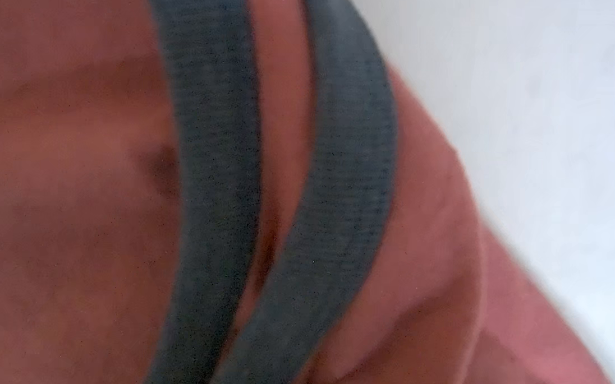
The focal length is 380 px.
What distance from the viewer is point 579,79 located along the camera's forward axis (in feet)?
0.284

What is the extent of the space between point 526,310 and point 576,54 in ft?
0.193

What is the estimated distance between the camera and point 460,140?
0.289ft

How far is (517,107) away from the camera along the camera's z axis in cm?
8.7

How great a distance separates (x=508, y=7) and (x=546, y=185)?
1.60 inches

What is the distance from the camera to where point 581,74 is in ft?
0.284

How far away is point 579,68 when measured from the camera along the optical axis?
0.086m

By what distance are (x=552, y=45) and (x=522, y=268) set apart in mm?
51

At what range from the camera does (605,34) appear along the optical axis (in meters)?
0.085

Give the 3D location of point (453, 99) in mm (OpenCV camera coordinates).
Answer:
(34, -20, 86)

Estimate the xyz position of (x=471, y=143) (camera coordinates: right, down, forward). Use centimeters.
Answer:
(3.9, -1.1, 8.8)

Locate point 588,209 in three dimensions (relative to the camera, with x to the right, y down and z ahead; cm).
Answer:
(7.2, 0.4, 9.2)

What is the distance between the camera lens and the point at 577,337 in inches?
3.75

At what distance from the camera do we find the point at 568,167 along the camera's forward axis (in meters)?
0.090

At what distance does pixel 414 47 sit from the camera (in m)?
0.084
